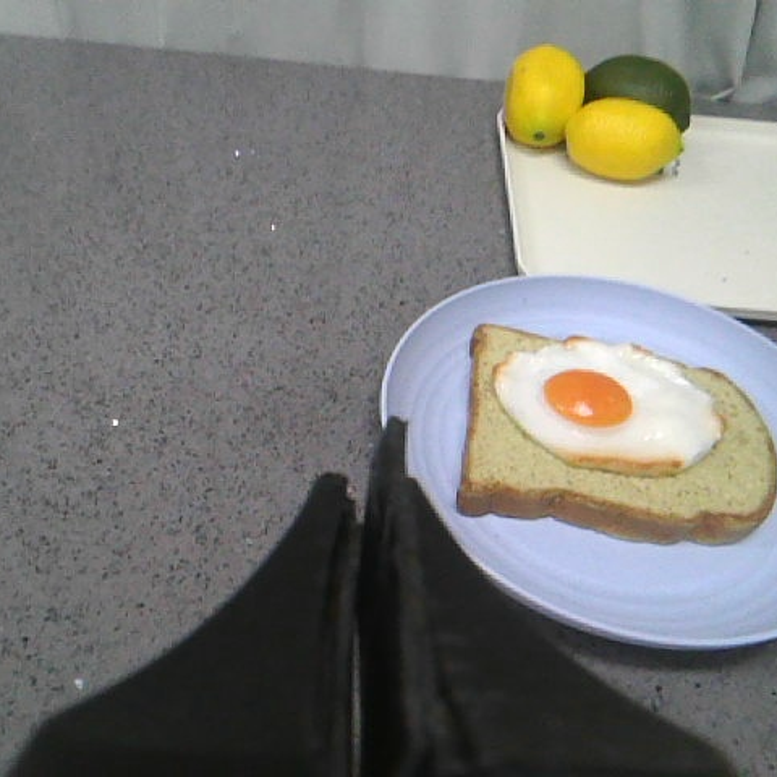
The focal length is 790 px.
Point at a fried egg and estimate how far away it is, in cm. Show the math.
Position in the image: (606, 405)
Opposite edges: (496, 389), (721, 422)
Apparent size = sqrt((721 - 496)^2 + (422 - 389)^2) = 227 px
True size ≈ 10.3 cm
Depth = focal length * true size / apparent size = 790 * 10.3 / 227 = 35.8 cm
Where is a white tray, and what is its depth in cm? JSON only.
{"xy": [768, 227], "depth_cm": 56.6}
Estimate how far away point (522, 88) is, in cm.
60.6
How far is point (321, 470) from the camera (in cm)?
37.5
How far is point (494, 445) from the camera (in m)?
0.363
